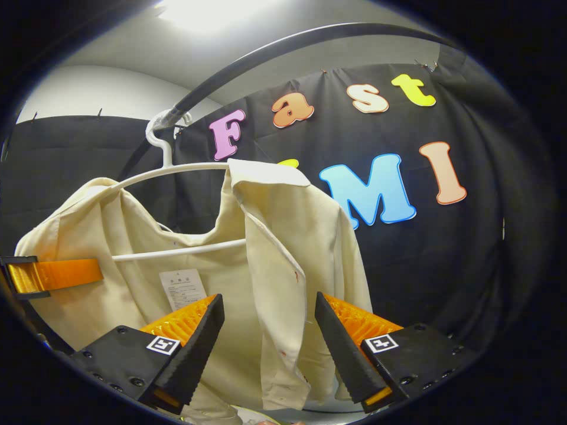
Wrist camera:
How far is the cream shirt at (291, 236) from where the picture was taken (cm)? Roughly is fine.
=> 19 cm.
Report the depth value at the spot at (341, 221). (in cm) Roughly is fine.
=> 22 cm.
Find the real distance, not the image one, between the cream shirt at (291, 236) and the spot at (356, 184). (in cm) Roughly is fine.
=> 61 cm.
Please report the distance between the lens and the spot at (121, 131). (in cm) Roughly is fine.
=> 70 cm.
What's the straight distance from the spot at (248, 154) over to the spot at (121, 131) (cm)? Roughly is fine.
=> 83 cm.
